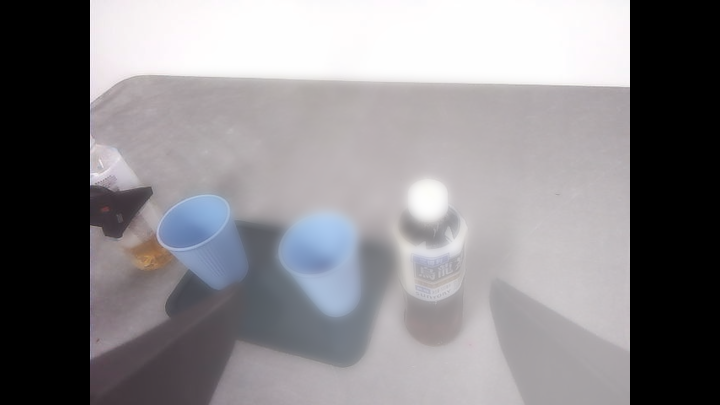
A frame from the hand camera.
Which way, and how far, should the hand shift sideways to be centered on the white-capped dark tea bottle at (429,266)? Around 5.0 centimetres right.
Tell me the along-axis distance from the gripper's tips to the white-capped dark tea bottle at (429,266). Roughly 16.1 centimetres.
